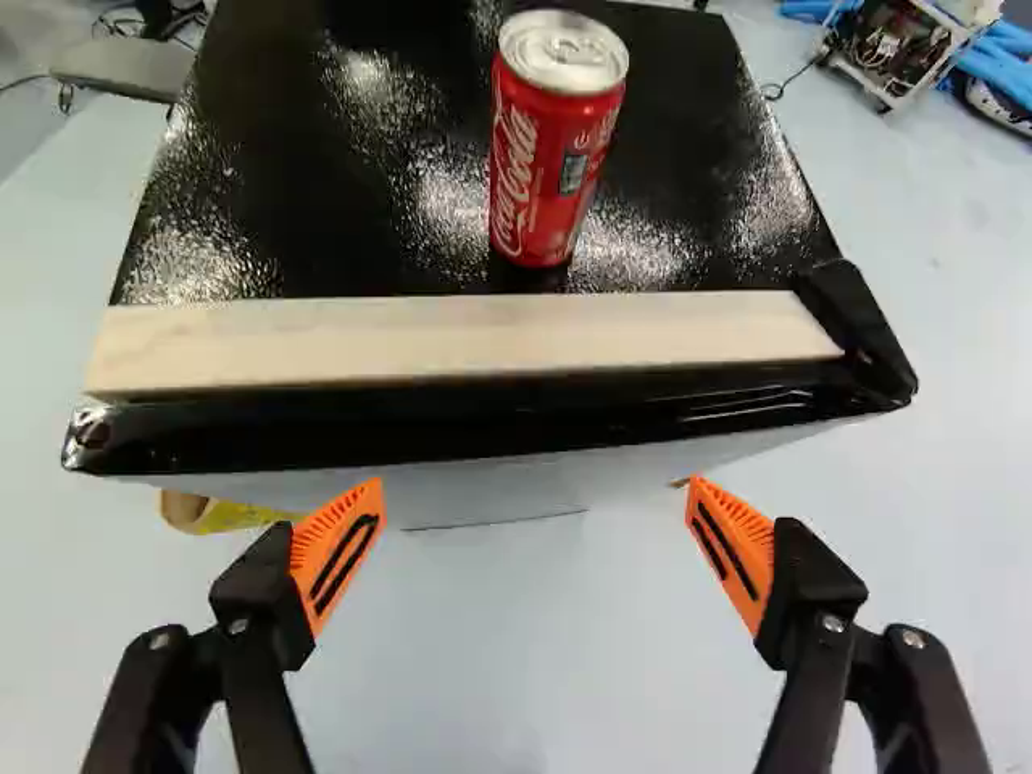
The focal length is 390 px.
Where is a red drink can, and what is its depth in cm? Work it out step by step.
Location: (557, 153)
Edge pixels: (490, 130), (606, 147)
Size in the image = √((606 - 490)² + (147 - 130)²) = 117 px
Actual size ≈ 5.5 cm
Distance = focal length · actual size / size in the image = 390 · 5.5 / 117 = 18.3 cm
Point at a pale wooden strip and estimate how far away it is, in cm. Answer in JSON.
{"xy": [470, 342], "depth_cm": 22.0}
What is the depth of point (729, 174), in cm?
30.0
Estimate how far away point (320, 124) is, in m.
0.265
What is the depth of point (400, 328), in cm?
21.7
